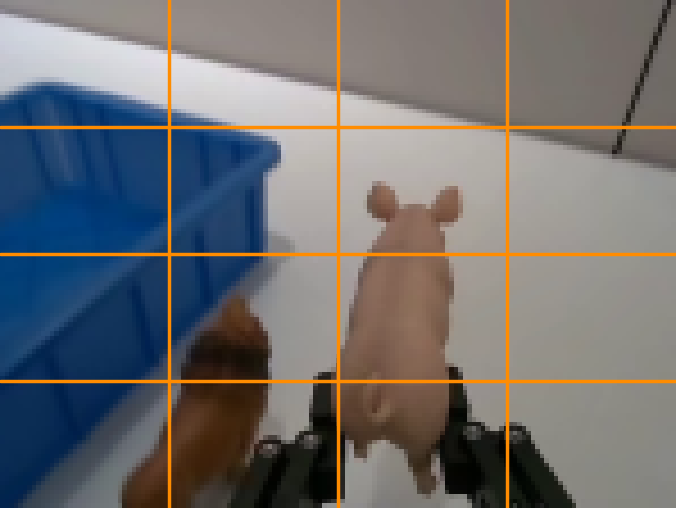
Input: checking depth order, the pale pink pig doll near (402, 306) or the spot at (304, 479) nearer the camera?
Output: the spot at (304, 479)
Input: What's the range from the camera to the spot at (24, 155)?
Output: 37.5 cm
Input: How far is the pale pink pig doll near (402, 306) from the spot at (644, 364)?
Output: 21.1 cm
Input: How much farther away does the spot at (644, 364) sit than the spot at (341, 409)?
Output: 15.4 cm
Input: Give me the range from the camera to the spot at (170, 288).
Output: 27.9 cm
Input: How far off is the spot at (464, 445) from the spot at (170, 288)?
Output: 17.5 cm
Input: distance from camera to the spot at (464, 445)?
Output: 14.8 cm
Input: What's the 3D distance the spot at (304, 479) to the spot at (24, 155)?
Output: 32.5 cm
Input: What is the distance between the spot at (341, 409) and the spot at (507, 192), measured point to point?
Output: 33.0 cm
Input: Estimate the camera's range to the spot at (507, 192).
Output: 44.2 cm
